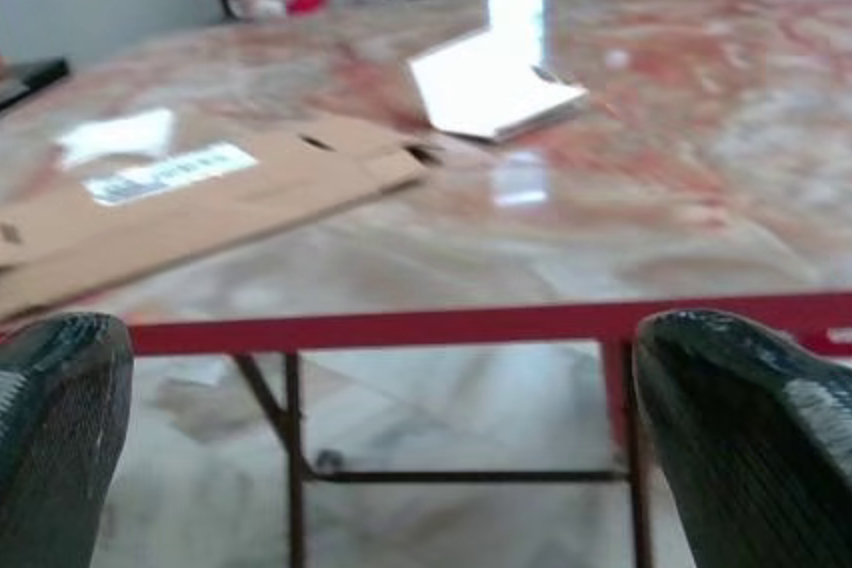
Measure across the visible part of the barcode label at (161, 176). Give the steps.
True size ≈ 10.2 cm
Opposite edges: (94, 196), (246, 152)
Apparent size = √((246 − 94)² + (196 − 152)²) = 158 px
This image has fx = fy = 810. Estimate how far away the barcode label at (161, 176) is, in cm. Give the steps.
Depth = focal length × true size / apparent size = 810 × 10.2 / 158 = 52.3 cm
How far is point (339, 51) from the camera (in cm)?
86.0
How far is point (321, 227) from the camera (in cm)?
43.2
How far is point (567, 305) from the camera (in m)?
0.324
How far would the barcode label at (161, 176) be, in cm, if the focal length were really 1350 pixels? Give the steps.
Depth = focal length × true size / apparent size = 1350 × 10.2 / 158 = 87.2 cm
